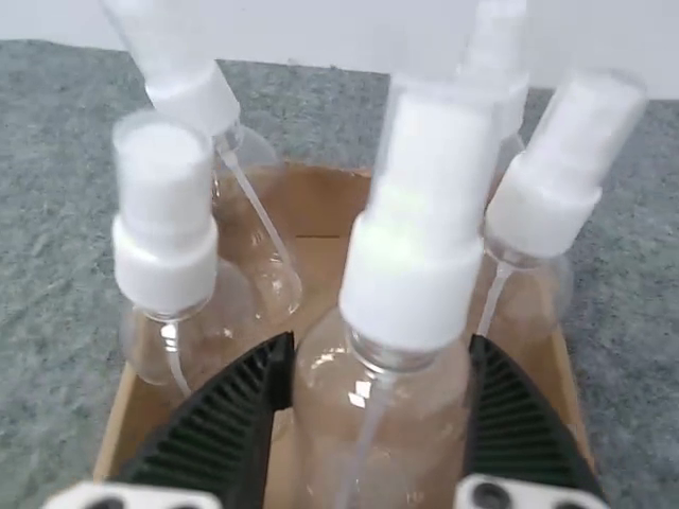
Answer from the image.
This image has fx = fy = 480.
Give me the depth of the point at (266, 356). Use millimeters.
122
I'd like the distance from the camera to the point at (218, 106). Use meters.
0.176
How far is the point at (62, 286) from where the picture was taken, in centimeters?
27.6
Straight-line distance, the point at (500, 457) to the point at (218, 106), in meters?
0.149
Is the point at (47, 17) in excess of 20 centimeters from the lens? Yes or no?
Yes.
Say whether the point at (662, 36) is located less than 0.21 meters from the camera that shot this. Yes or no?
No.
